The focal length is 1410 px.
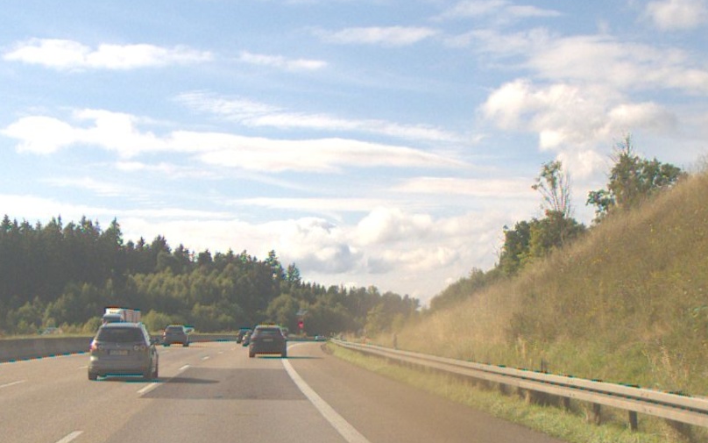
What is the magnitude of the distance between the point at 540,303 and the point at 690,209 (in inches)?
216

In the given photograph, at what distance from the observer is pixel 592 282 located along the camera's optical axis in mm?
45266

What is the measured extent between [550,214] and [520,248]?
279 inches

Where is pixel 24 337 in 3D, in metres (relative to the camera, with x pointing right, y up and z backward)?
(-17.53, -5.86, -74.34)

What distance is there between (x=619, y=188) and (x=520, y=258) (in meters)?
12.4

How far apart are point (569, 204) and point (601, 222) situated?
8.15 metres

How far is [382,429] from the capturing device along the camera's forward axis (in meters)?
21.4

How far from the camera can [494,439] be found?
19644mm

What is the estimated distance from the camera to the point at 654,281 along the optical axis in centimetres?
3625

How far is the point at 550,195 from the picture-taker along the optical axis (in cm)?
6357

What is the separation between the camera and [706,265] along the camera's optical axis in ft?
114

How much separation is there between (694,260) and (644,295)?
1756 millimetres

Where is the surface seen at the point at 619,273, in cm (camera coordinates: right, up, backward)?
(791, -149, -4290)

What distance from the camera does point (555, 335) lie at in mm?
39965

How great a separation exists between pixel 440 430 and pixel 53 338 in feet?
188

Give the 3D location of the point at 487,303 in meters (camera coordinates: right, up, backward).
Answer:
(5.14, -3.04, -54.95)

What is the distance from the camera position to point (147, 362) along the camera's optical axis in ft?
122

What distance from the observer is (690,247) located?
39.3 meters
